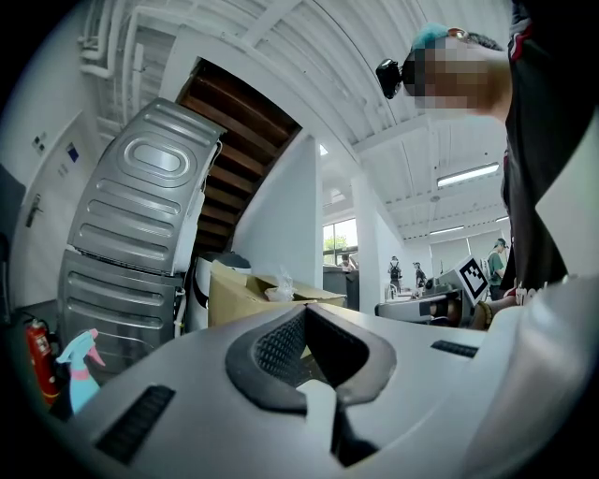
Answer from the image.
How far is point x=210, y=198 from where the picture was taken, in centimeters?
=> I'd estimate 158.3 cm.
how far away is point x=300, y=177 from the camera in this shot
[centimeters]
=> I'd say 137.3 cm.
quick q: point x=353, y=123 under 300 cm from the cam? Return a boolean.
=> true
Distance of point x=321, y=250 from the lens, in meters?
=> Estimated at 1.067 m.
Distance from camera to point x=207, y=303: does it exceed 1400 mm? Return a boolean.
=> false
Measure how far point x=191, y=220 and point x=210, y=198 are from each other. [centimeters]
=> That's roughly 124.7 cm.
